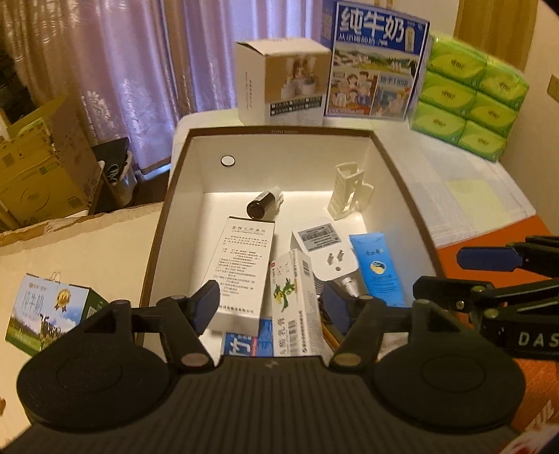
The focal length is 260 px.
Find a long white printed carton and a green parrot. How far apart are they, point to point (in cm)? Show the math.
Long white printed carton: at (241, 269), depth ≈ 25.2 cm
Green parrot: at (293, 304), depth ≈ 23.3 cm
Offset across the image ≈ 5.8 cm
Depth offset = 25.2 − 23.3 = 1.9 cm
Distance = √(offset across the image² + depth offset²) = √(5.8² + 1.9²) = 6.1 cm
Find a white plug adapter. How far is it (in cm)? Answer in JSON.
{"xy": [323, 248], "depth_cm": 29.8}
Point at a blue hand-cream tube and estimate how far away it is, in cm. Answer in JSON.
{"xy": [376, 267], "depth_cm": 27.1}
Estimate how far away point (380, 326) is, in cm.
7.5
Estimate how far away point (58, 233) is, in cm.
68.3
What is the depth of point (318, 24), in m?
1.075
